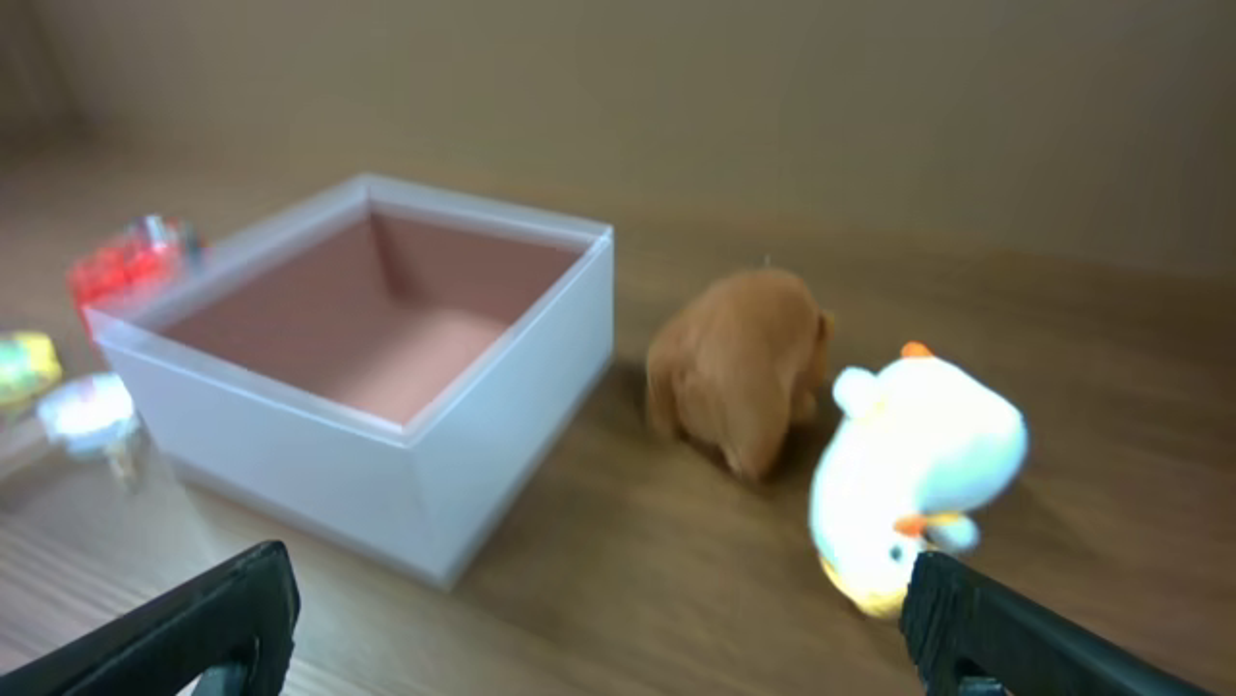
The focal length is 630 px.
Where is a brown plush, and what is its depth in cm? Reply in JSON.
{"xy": [740, 348], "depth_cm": 31.0}
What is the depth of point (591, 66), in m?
0.60
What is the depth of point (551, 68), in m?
0.62
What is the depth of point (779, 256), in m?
0.54
